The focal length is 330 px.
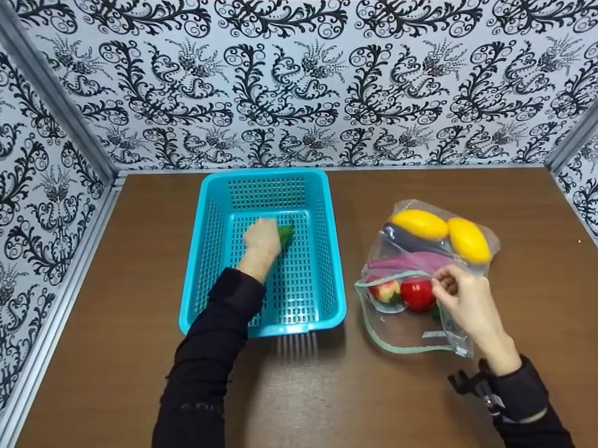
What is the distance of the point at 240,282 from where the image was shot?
1.483 ft

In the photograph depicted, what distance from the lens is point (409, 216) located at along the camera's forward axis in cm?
69.6

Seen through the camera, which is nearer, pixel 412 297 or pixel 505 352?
pixel 505 352

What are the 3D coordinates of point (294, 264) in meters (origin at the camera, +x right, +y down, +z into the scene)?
(-0.008, 0.085, 0.681)

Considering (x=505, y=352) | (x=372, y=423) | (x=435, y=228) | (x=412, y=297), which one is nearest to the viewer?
(x=505, y=352)

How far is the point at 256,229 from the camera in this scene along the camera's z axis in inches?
21.62

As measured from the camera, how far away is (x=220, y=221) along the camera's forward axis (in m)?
0.714

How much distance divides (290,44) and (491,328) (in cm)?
56.8

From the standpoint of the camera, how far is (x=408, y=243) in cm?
65.8

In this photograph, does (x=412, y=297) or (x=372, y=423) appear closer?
(x=372, y=423)

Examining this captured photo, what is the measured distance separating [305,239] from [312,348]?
23.2cm

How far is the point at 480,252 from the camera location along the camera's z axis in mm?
643

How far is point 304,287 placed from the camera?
653mm

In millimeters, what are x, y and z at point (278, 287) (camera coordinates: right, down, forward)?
(-41, 127, 656)

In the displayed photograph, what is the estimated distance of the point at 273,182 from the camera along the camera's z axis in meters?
0.722

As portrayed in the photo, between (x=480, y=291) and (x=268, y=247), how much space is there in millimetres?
308

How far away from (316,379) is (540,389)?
12.62 inches

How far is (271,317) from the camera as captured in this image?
0.621 meters

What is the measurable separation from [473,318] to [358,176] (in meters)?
0.552

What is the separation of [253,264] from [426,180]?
0.586m

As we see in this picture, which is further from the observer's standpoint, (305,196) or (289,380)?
(305,196)

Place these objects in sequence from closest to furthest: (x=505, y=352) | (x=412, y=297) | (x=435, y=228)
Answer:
1. (x=505, y=352)
2. (x=412, y=297)
3. (x=435, y=228)

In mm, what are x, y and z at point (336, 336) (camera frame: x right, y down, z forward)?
(69, 208, 597)
